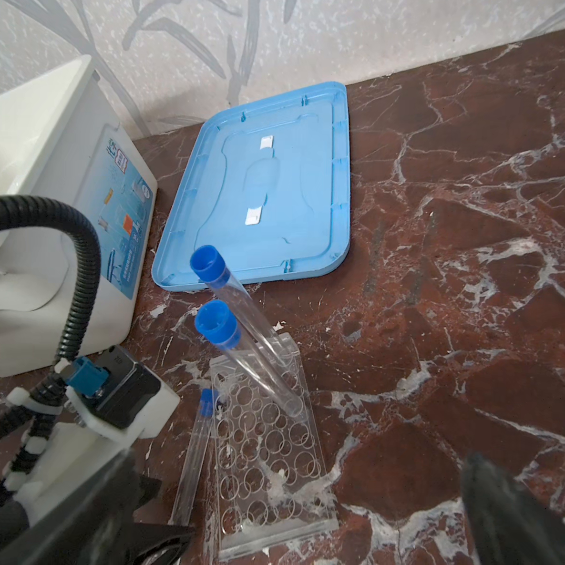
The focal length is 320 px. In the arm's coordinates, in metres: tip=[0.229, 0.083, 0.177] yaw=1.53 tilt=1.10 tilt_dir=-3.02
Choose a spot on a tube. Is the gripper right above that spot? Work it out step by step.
Tube: at (216, 323)
Spot straight below the gripper: (365, 497)
Offset right in the image: about -0.037 m
Offset up in the image: about 0.055 m
Image right, in the arm's axes = (cos(yaw), sin(yaw)) = (cos(1.53), sin(1.53)) = (0.041, 0.999)
Image up, in the arm's axes = (-sin(yaw), cos(yaw)) = (-0.999, 0.041)
Move = offset right * image right + offset up * image up = -0.037 * (0.041, 0.999) + 0.055 * (-0.999, 0.041) = (-0.056, -0.035) m
Goal = tip + move = (0.229, 0.083) + (-0.056, -0.035) = (0.173, 0.048) m
Distance to move = sqrt((-0.056)^2 + (-0.035)^2) = 0.066 m
Lined up (within 0.02 m)? 0.066 >= 0.02, so no
